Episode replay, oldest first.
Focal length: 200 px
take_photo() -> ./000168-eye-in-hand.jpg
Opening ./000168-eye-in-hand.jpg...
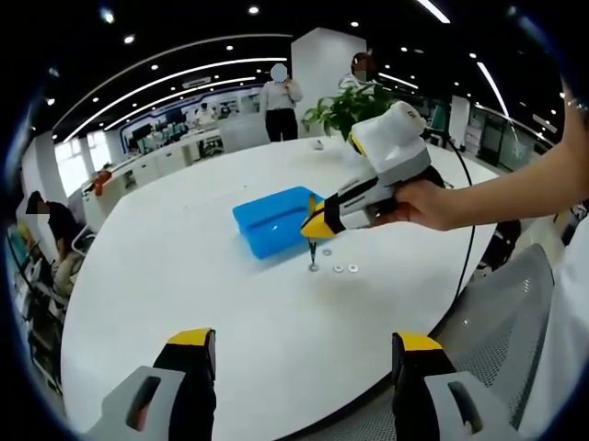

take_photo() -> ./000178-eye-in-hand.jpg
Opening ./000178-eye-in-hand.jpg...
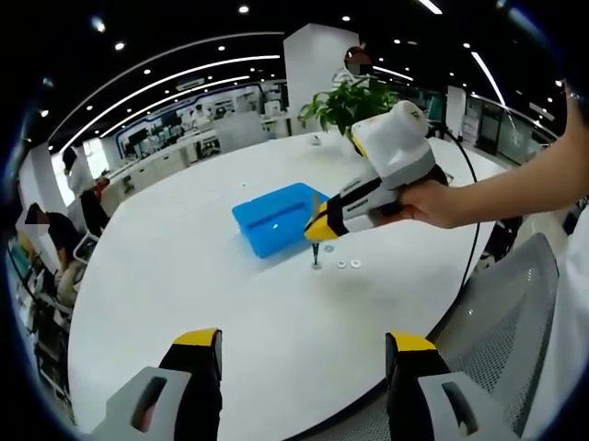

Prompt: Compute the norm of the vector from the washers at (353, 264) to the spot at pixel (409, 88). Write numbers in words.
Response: five hundred sixty-four centimetres

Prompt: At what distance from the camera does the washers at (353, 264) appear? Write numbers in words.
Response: thirty centimetres

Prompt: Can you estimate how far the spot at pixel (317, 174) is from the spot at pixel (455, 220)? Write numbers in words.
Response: forty-seven centimetres

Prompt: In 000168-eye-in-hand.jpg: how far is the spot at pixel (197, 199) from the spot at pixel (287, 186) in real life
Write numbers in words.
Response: twenty-nine centimetres

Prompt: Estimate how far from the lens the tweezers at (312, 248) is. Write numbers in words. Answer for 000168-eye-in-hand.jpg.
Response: twenty-nine centimetres

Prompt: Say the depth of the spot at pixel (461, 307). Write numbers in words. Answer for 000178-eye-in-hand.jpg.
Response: twenty-one centimetres

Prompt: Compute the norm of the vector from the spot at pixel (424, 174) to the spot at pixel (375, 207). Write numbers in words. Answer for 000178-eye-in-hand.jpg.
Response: six centimetres

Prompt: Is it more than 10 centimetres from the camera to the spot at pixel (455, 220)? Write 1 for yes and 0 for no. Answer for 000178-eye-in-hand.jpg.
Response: 1

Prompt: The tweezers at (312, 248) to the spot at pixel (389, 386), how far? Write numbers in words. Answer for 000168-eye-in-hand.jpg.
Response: twenty-two centimetres

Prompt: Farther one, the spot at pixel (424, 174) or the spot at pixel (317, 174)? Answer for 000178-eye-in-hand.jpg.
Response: the spot at pixel (317, 174)

